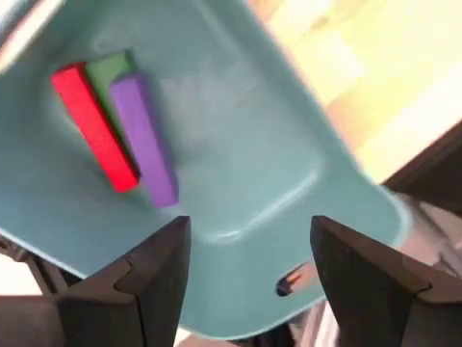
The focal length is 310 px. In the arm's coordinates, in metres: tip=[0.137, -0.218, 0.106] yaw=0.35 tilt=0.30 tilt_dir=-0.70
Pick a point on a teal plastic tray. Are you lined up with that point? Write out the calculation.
Teal plastic tray: pixel (268, 173)
Going straight down, the gripper lands at: (209, 107)
Error right in the picture ≈ 0.042 m
Error up in the picture ≈ -0.053 m
Picture right, in the arm's axes = (cos(yaw), sin(yaw)) = (cos(0.35), sin(0.35)) = (0.939, 0.343)
Picture up, in the arm's axes = (-sin(yaw), cos(yaw)) = (-0.343, 0.939)
Move = error right × picture right + error up × picture up = 0.042 × (0.939, 0.343) + (-0.053) × (-0.343, 0.939) = (0.058, -0.035) m
New position = tip + move = (0.137, -0.218) + (0.058, -0.035) = (0.195, -0.253) m
Distance to move = √(0.058² + (-0.035)²) = 0.068 m
Lined up (within 0.02 m)? 0.068 ≥ 0.02, so no
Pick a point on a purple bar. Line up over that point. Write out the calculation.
Purple bar: pixel (128, 95)
Going straight down, the gripper lands at: (209, 107)
Error right in the picture ≈ -0.043 m
Error up in the picture ≈ 0.024 m
Picture right, in the arm's axes = (cos(yaw), sin(yaw)) = (cos(0.35), sin(0.35)) = (0.939, 0.343)
Picture up, in the arm's axes = (-sin(yaw), cos(yaw)) = (-0.343, 0.939)
Move = error right × picture right + error up × picture up = -0.043 × (0.939, 0.343) + 0.024 × (-0.343, 0.939) = (-0.049, 0.008) m
New position = tip + move = (0.137, -0.218) + (-0.049, 0.008) = (0.088, -0.210) m
Distance to move = √((-0.049)² + 0.008²) = 0.050 m
Lined up to begin with (within 0.02 m)? 0.050 ≥ 0.02, so no
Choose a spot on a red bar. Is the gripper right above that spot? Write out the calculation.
Red bar: pixel (68, 80)
Going straight down, the gripper lands at: (209, 107)
Error right in the picture ≈ -0.075 m
Error up in the picture ≈ 0.028 m
Picture right, in the arm's axes = (cos(yaw), sin(yaw)) = (cos(0.35), sin(0.35)) = (0.939, 0.343)
Picture up, in the arm's axes = (-sin(yaw), cos(yaw)) = (-0.343, 0.939)
Move = error right × picture right + error up × picture up = -0.075 × (0.939, 0.343) + 0.028 × (-0.343, 0.939) = (-0.080, 0.001) m
New position = tip + move = (0.137, -0.218) + (-0.080, 0.001) = (0.057, -0.217) m
Distance to move = √((-0.080)² + 0.001²) = 0.080 m
Lined up (within 0.02 m)? 0.080 ≥ 0.02, so no
